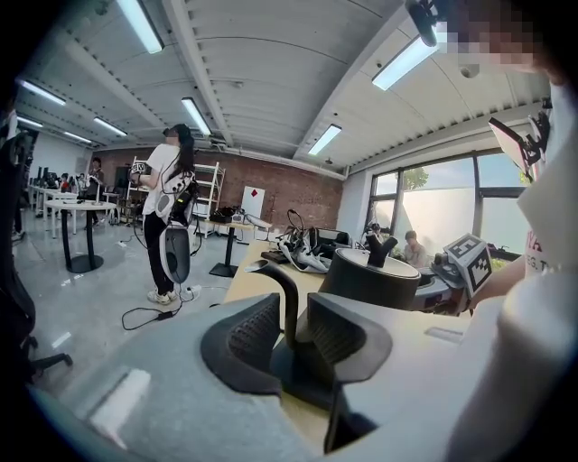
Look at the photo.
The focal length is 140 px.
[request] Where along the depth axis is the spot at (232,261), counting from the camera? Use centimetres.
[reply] 226.4 centimetres
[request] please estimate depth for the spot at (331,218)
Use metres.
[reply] 4.530 metres
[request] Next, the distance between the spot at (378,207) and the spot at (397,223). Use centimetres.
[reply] 81.7 centimetres
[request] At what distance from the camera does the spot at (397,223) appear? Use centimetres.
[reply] 262.6 centimetres
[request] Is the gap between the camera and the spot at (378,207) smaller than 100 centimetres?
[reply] no
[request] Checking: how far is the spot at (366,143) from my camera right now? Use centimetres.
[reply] 252.8 centimetres
